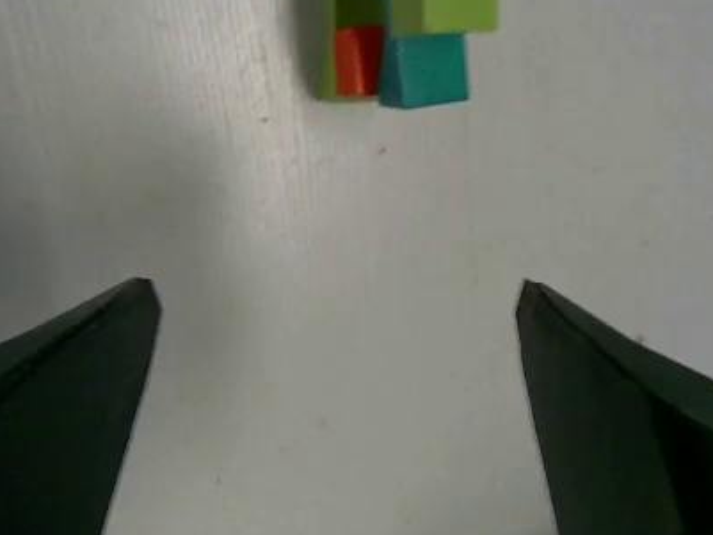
Seen from the camera, point (162, 13) lies at a depth of 26 cm.
Point (162, 13) and point (276, 164) sit about 7 cm from each other.
From the lens, point (530, 477) is about 38 cm away.
Going straight from point (530, 477) to point (66, 395) covers 32 cm.
Point (93, 343) is at a depth of 12 cm.
The range from the camera to point (224, 64) is 27 cm.
